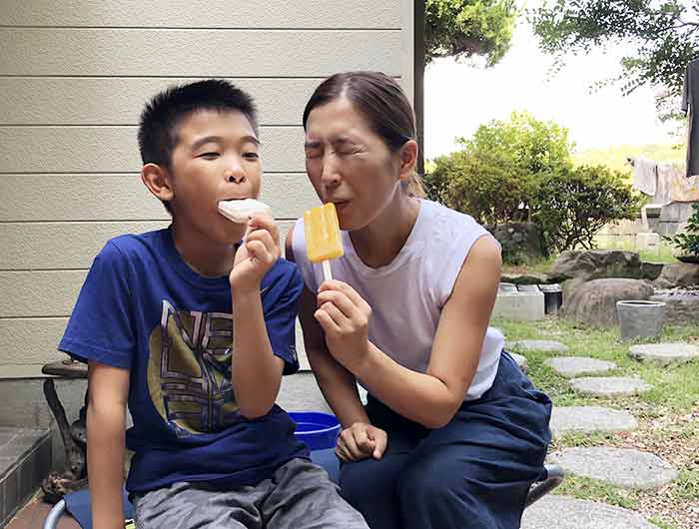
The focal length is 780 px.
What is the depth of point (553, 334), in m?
5.25
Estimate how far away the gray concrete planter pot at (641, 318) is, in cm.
514.5
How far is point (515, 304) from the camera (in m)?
5.30
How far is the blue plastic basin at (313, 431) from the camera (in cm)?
239.5
